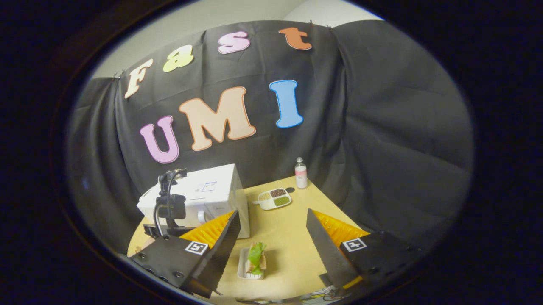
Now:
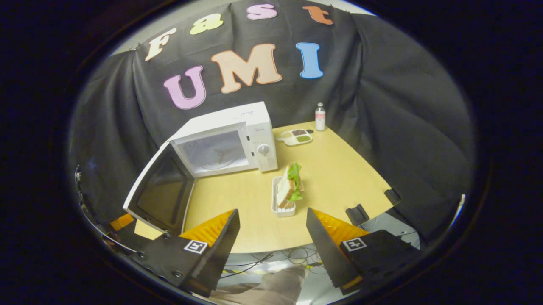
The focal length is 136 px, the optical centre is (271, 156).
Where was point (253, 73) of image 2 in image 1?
[223, 127]
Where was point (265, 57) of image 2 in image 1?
[236, 106]
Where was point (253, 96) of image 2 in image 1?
[228, 151]
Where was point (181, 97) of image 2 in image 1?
[156, 149]
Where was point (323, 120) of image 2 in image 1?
[304, 177]
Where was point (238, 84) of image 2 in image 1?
[209, 141]
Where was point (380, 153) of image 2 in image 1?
[373, 197]
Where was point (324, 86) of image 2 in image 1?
[305, 133]
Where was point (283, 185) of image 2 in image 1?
[249, 264]
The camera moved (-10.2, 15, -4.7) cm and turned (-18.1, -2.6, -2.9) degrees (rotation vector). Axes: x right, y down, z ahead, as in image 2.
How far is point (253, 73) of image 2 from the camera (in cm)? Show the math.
In image 1: (223, 127)
Lens distortion: too large to triangulate
Estimated depth ≈ 62.5 cm
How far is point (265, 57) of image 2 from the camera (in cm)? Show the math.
In image 1: (236, 106)
Lens distortion: too large to triangulate
Estimated depth ≈ 56.2 cm
